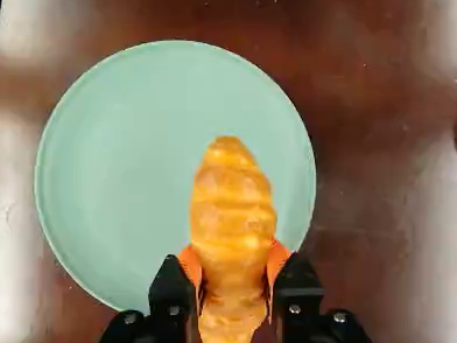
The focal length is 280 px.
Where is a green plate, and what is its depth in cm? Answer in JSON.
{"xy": [126, 137], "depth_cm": 26.5}
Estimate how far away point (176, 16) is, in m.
0.269
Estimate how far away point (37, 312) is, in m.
0.277
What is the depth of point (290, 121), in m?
0.252
